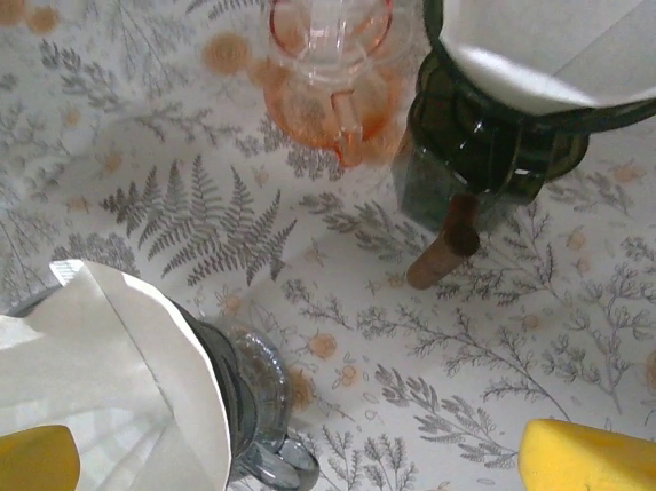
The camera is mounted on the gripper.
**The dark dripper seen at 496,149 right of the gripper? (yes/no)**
Yes

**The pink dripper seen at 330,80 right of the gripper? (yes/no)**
Yes

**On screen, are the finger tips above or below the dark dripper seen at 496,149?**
Below

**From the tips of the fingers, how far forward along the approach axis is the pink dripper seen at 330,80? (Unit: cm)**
About 21 cm

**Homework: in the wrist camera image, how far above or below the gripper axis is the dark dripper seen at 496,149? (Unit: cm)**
4 cm up

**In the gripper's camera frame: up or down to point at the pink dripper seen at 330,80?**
Up

